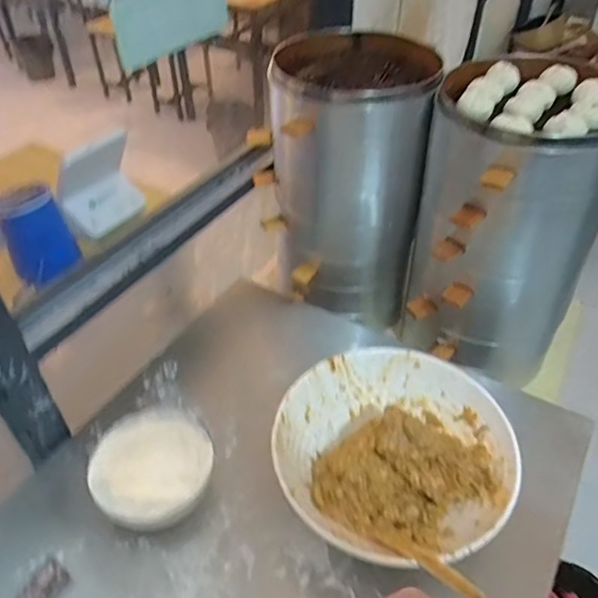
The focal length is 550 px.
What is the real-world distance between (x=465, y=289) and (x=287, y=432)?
0.319 metres

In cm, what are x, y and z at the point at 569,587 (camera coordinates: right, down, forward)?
(58.3, 62.2, 118.7)

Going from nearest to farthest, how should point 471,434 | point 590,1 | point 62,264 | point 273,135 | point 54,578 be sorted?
point 54,578 < point 471,434 < point 62,264 < point 273,135 < point 590,1

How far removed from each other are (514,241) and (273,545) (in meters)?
0.496

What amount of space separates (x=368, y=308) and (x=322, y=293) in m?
0.101

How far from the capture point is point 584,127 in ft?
2.105

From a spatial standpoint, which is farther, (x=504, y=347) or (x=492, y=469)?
(x=504, y=347)

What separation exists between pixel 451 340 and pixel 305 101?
0.424m

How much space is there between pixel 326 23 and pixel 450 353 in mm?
606

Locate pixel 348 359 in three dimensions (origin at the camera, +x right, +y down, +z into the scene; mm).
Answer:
(64, 78, 712)

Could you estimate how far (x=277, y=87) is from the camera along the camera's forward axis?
77.9 cm

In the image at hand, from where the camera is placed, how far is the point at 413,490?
612 mm

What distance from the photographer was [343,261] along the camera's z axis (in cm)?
93.6

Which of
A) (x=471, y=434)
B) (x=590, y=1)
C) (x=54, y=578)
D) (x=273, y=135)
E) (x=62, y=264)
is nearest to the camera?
(x=54, y=578)

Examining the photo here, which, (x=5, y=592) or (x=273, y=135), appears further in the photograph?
(x=273, y=135)

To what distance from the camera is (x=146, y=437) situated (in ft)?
2.159

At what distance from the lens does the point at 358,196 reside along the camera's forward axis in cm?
87.0

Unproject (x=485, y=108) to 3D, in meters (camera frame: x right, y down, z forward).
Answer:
(0.226, -0.231, 0.669)

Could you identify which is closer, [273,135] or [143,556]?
[143,556]

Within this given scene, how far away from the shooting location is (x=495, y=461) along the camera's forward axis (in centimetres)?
62.0

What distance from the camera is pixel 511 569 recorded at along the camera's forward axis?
596 mm

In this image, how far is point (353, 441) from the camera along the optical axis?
0.622 m

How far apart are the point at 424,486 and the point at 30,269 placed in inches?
22.27
